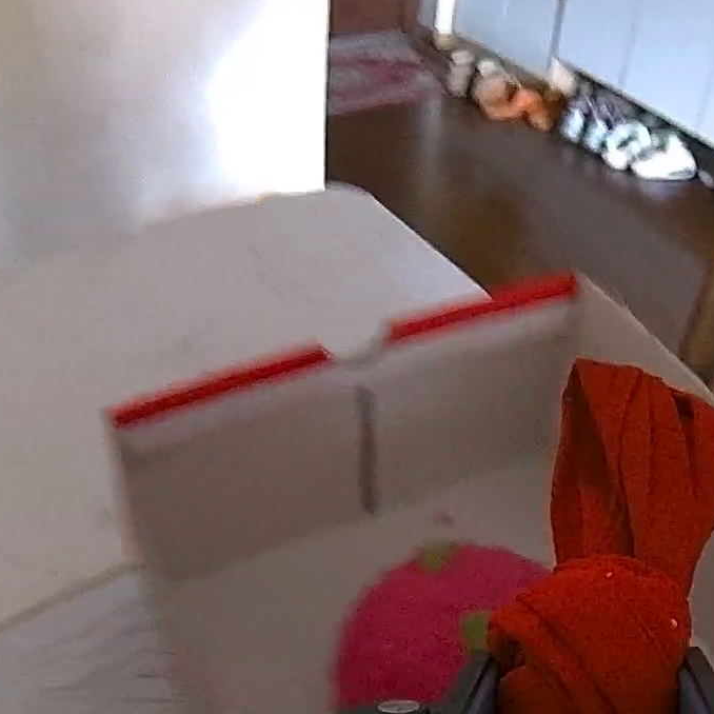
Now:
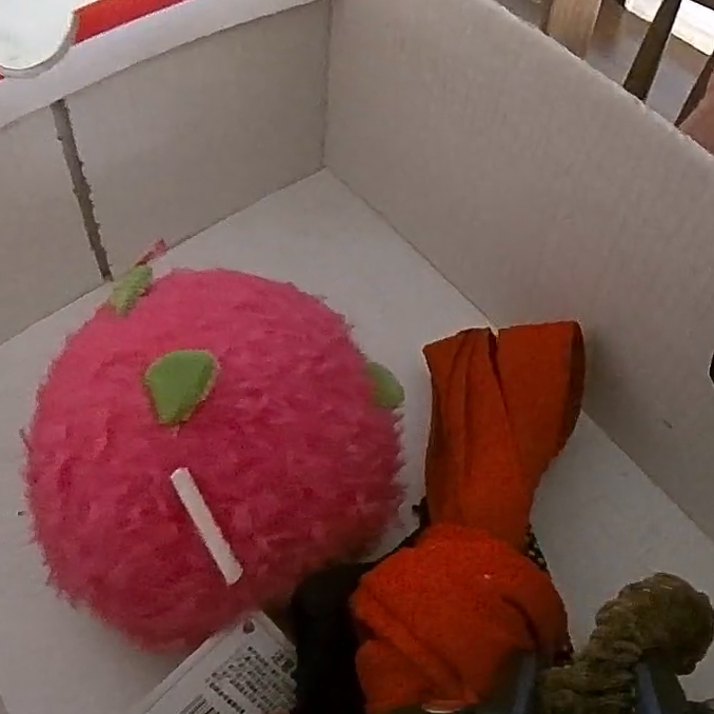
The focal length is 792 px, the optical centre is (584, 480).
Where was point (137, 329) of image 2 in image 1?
[446, 587]
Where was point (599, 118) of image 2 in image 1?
out of view
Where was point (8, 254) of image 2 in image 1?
[301, 482]
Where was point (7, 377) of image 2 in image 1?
[281, 572]
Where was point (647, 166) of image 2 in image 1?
out of view
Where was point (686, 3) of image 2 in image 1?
out of view
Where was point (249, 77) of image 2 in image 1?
[500, 382]
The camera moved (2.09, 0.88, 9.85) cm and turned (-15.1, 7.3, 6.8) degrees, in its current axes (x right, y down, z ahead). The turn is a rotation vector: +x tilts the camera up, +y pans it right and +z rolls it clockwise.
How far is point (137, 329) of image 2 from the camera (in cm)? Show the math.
Match in image 1: (446, 587)
Lens distortion: too large to triangulate
Depth by eye ≈ 15.1 cm
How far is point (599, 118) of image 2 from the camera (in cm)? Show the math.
Match in image 1: out of view, so can't triangulate
Depth by eye ≈ 17.3 cm
